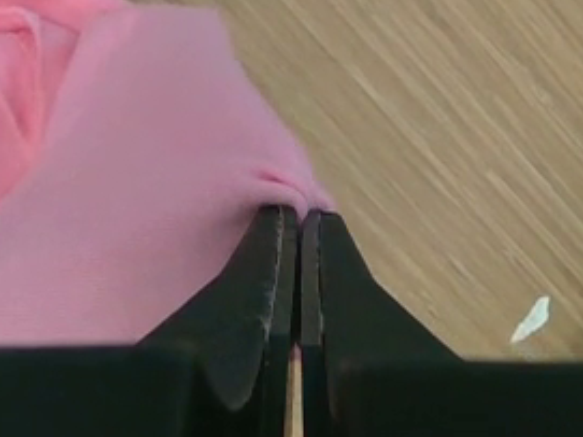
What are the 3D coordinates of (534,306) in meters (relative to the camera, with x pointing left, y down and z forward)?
(-0.118, 0.042, 0.412)

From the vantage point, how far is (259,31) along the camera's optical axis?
1.181ft

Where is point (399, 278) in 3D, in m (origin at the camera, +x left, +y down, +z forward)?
(-0.049, 0.026, 0.385)

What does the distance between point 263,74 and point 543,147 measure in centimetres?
14.9

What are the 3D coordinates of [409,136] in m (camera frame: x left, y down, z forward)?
(-0.055, -0.038, 0.386)

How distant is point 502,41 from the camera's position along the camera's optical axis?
1.326 feet

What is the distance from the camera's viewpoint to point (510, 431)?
34mm

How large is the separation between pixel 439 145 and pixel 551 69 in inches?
3.02

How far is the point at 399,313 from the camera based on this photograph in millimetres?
98

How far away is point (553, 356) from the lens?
41.5cm

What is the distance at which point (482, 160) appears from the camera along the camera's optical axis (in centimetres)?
40.1

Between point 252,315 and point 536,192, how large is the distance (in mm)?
339

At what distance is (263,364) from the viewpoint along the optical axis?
0.270 ft

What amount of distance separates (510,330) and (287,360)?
339 mm

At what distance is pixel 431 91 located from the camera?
39.0cm

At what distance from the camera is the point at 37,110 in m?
0.271

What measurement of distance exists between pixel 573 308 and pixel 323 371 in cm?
36.7

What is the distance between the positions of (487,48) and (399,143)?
6.8 cm
